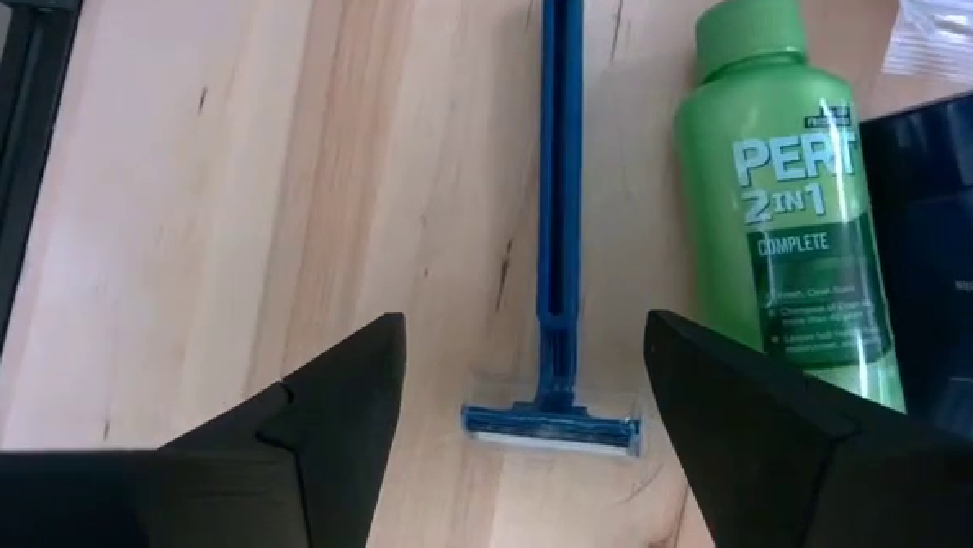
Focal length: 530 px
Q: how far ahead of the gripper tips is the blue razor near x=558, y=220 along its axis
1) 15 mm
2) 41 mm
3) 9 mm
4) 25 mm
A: 4) 25 mm
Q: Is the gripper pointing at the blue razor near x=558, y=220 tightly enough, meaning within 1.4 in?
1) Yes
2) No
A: 1) Yes
